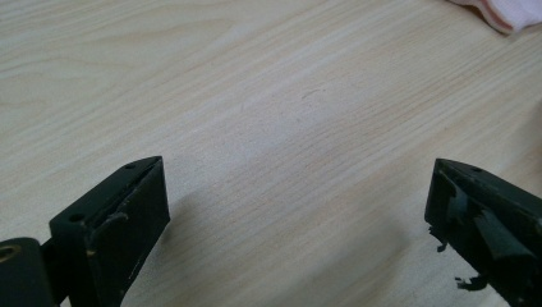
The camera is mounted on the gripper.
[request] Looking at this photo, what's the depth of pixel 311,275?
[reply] Somewhere near 3.8 inches.
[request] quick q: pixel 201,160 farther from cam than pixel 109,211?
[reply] yes
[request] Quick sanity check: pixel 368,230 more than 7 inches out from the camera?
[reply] no
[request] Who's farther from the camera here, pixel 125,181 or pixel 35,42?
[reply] It would be pixel 35,42.
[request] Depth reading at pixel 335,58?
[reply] Somewhere near 5.5 inches.
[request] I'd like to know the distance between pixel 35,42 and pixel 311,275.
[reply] Close to 6.5 inches.
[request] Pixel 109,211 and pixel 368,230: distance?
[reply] About 3.4 inches.
